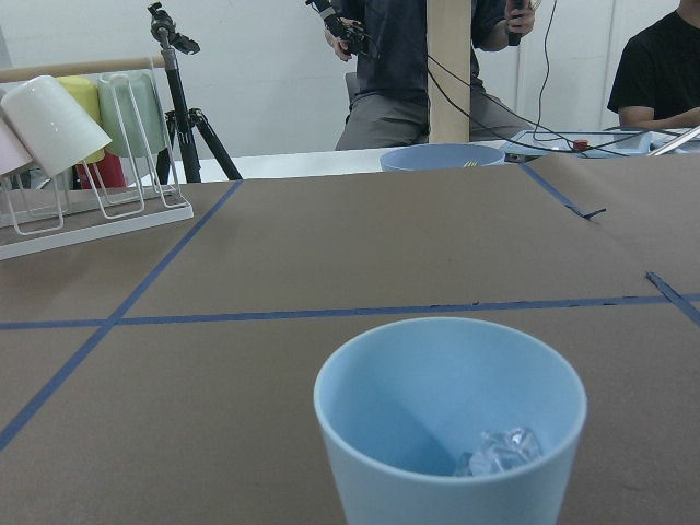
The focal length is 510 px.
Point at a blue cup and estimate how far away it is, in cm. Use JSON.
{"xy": [409, 394], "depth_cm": 18.2}
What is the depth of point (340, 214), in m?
0.567
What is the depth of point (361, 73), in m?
1.648
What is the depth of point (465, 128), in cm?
126.2
